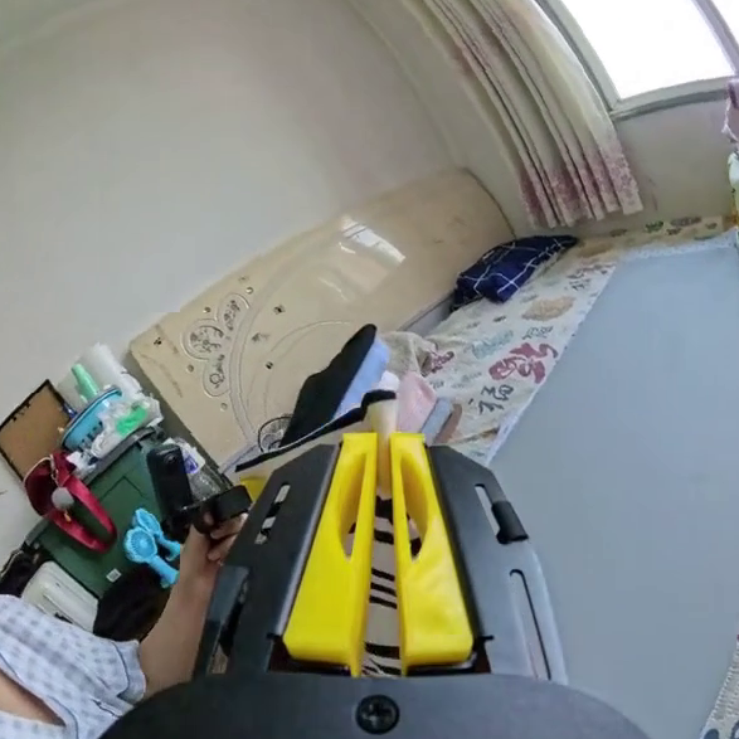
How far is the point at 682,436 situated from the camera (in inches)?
26.66

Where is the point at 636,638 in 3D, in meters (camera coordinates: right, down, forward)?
(0.462, 0.431, 0.375)

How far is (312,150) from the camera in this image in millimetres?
2479

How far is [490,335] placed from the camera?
1.84 meters

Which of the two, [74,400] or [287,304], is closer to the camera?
[74,400]

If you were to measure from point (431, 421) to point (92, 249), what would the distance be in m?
2.29

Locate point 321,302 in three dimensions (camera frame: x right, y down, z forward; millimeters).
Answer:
(-317, -449, 2367)

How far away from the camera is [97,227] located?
1.85 m

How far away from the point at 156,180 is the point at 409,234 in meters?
1.86

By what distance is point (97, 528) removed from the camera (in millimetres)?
1319

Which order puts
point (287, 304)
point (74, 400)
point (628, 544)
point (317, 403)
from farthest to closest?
1. point (287, 304)
2. point (74, 400)
3. point (317, 403)
4. point (628, 544)

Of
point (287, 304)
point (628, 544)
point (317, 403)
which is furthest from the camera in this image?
point (287, 304)

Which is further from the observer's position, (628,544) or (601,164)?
(601,164)

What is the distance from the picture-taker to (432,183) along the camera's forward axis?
9.535 ft

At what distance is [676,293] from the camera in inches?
47.78

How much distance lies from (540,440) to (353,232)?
2.06 metres

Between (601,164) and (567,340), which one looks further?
(601,164)

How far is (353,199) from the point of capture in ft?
8.52

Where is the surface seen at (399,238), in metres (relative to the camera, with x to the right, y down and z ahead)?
(0.222, -1.010, 2.677)

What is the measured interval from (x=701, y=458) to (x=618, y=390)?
0.39m

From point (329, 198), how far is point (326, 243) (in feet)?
1.28

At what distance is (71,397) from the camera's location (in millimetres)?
1639

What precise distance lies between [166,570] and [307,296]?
1791mm
